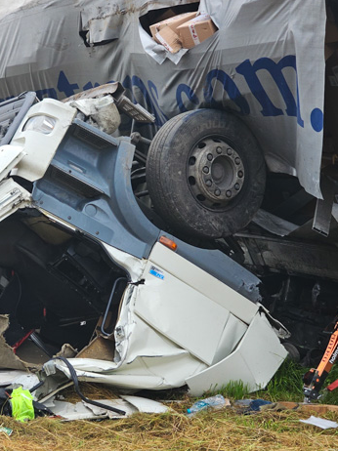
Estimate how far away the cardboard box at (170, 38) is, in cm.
1087.5
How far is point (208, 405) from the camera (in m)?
10.109
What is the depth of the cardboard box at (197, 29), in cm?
1052.3
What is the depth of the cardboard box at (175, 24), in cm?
1086.7
